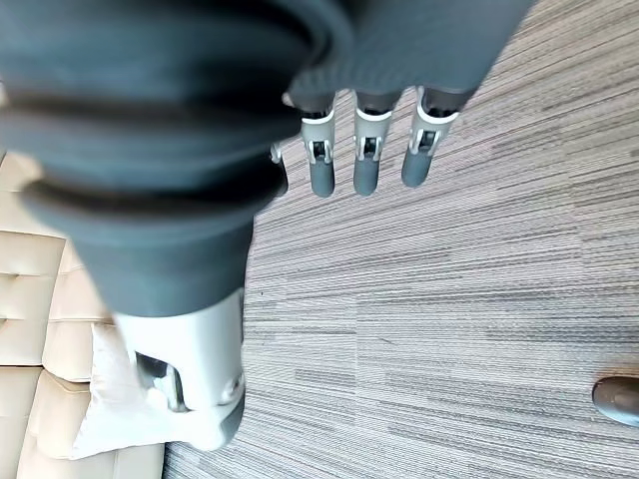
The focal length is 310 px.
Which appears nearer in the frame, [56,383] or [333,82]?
[333,82]

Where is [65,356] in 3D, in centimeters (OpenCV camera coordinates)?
(-81.4, 34.9, 106.2)

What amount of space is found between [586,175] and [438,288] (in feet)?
1.040

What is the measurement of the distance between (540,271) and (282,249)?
0.674 m

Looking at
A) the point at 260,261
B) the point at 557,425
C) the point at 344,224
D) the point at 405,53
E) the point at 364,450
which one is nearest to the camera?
the point at 405,53

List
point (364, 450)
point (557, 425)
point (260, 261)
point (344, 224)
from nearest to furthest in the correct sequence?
point (557, 425)
point (364, 450)
point (344, 224)
point (260, 261)

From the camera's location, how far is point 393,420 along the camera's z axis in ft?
2.209

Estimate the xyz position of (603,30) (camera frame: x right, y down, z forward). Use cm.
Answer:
(53.7, -40.3, 54.4)

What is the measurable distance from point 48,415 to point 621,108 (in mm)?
1702

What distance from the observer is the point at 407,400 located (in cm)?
66.3

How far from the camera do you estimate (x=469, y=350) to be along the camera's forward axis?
0.607 metres

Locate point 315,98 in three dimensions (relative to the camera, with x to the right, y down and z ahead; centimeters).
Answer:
(0.3, -4.8, 9.7)

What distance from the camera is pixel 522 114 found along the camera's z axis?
2.020 feet

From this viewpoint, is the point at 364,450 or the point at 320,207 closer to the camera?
the point at 364,450

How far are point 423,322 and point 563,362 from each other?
23.6 cm

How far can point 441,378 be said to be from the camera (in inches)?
24.74

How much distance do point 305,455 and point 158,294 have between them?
2.959 ft

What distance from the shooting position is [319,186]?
0.603 ft

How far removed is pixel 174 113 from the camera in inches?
1.68

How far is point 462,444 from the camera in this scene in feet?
1.902

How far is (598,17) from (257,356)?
1.111m

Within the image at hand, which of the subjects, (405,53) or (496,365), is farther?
(496,365)

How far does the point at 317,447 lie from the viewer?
786 millimetres
